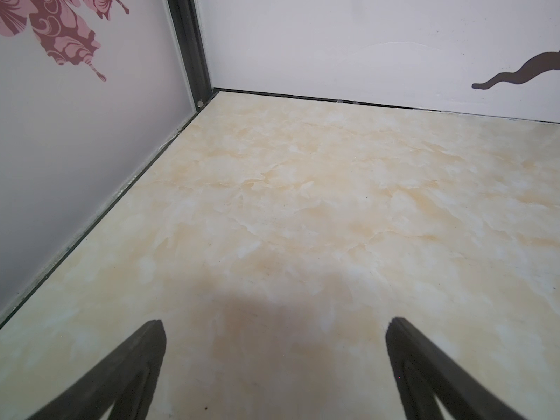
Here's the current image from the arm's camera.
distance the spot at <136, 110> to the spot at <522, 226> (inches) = 18.4
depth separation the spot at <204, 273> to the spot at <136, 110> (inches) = 5.1
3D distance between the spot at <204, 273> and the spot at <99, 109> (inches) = 9.5
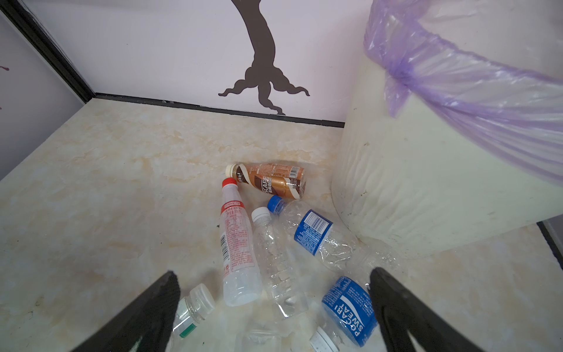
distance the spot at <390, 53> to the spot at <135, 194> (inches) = 19.0
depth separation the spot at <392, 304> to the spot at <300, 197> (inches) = 11.1
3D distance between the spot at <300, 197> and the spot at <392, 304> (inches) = 11.1
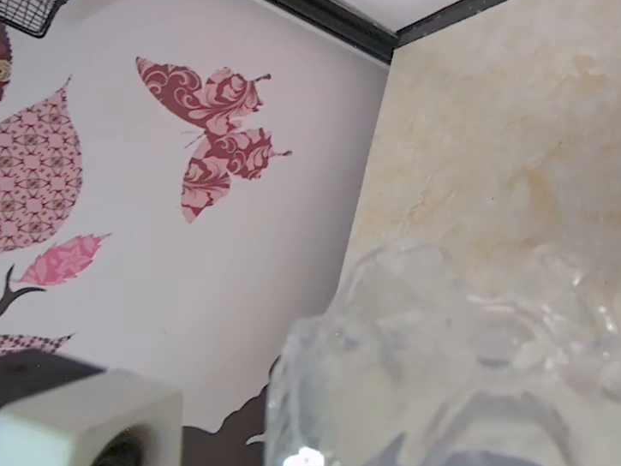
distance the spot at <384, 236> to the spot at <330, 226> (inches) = 5.8
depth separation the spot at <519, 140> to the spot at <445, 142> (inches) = 4.2
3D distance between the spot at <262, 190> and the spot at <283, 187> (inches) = 1.0
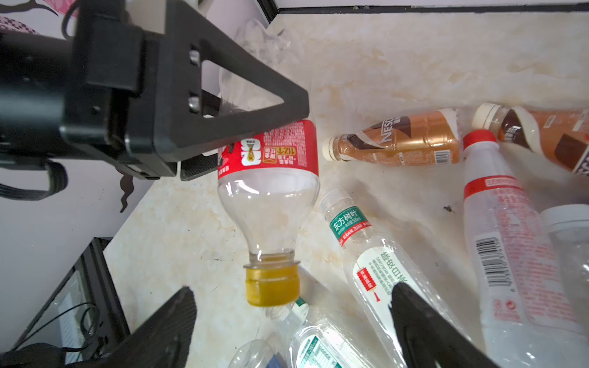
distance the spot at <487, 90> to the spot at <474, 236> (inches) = 7.8
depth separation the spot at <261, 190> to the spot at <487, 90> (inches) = 6.6
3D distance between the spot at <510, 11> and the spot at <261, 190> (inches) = 18.2
